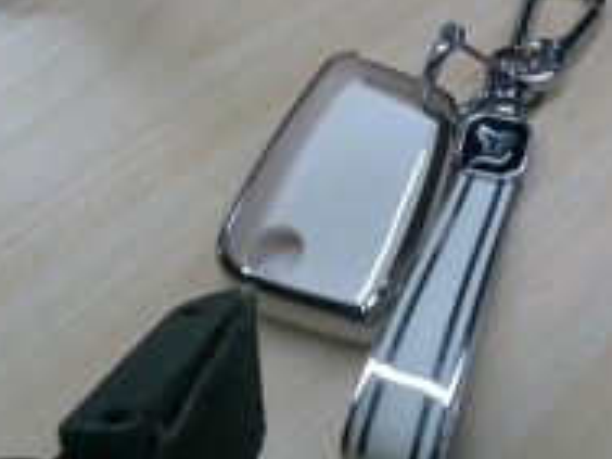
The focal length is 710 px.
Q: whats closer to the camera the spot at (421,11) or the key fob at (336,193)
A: The key fob at (336,193)
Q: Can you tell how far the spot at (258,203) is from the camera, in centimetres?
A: 15.5 centimetres
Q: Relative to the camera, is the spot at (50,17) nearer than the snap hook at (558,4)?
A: Nope
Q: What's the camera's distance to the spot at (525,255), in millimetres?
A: 152 millimetres
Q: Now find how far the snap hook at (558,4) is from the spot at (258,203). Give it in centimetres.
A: 10.3 centimetres
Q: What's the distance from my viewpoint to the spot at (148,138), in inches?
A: 7.5 inches
